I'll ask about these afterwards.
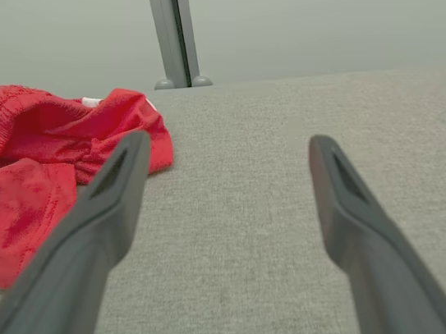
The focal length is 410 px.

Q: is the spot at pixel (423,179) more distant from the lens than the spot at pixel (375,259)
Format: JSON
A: {"estimate": true}
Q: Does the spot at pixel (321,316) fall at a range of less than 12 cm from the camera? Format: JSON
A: {"estimate": false}
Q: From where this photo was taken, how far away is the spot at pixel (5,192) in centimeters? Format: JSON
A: {"estimate_cm": 24.2}
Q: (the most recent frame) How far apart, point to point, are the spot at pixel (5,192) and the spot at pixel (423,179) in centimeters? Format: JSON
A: {"estimate_cm": 26.8}
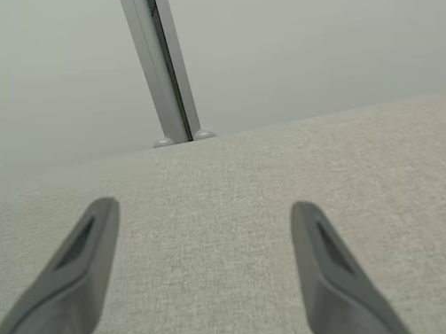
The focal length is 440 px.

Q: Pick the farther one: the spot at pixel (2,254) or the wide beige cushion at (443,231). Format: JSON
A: {"estimate": "spot at pixel (2,254)"}
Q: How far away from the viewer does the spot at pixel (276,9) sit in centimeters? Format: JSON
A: {"estimate_cm": 62.1}
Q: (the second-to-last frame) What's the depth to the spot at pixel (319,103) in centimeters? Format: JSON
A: {"estimate_cm": 37.7}
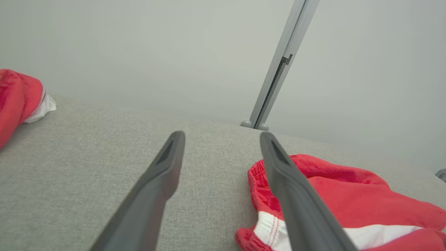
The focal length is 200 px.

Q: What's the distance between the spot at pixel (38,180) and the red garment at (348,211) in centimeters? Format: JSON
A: {"estimate_cm": 34.1}
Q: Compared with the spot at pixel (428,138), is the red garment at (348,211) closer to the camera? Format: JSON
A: {"estimate": true}
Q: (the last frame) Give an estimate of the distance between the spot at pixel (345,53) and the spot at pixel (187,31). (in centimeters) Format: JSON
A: {"estimate_cm": 50.5}
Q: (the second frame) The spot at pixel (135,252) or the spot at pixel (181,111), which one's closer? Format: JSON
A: {"estimate": "spot at pixel (135,252)"}
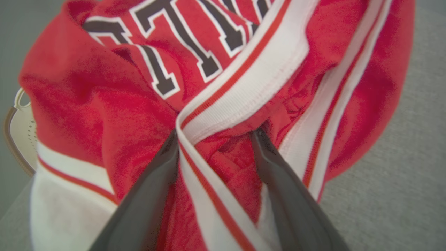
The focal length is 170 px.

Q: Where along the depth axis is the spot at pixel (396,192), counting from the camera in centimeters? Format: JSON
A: {"estimate_cm": 9.6}
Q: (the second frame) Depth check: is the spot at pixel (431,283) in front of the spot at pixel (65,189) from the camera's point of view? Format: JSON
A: {"estimate": true}
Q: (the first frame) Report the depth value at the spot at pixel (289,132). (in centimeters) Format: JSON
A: {"estimate_cm": 33.4}
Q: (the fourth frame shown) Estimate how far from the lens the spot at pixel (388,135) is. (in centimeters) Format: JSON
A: {"estimate_cm": 11.1}
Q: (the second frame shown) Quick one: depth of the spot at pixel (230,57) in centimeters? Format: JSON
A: {"estimate_cm": 65.5}
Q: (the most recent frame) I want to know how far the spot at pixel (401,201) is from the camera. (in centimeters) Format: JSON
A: {"estimate_cm": 9.3}
